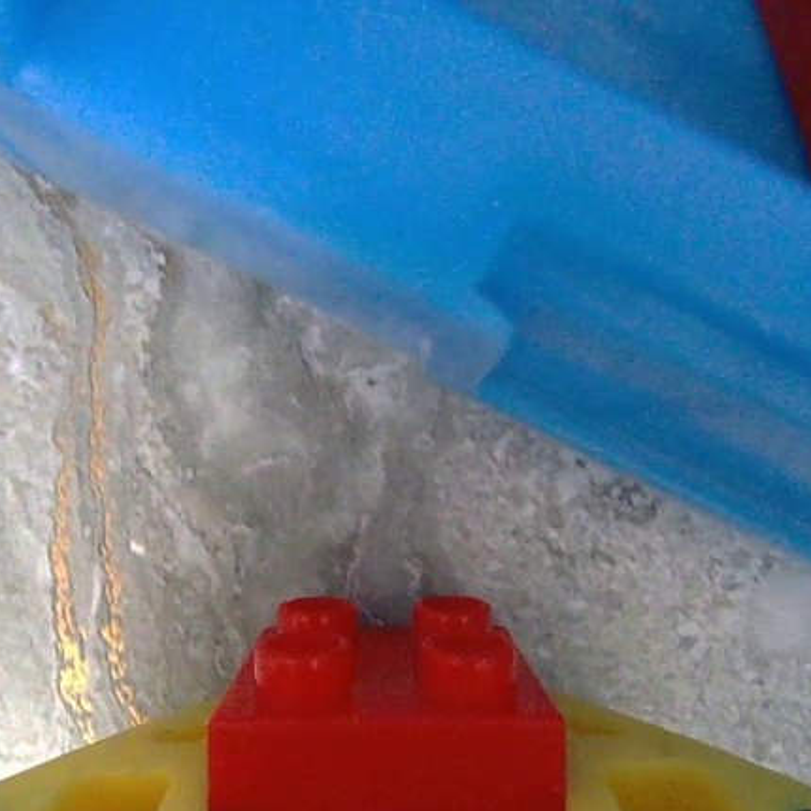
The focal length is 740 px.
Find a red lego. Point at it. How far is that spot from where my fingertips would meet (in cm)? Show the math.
Where the fingertips would meet: pixel (388, 732), depth ≈ 9.3 cm
Red lego: pixel (387, 762), depth ≈ 6.2 cm
Ahead = object depth − fingertip depth = 6.2 − 9.3 = -3.1 cm
Right of the fingertips ≈ 0.0 cm
Down from the fingertips ≈ -0.9 cm
Distance = √(ahead² + right² + down²) = √((-3.1)² + 0.0² + (-0.9)²) = 3.2 cm
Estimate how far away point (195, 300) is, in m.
0.09
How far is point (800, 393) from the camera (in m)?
0.04
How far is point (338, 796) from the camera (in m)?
0.06
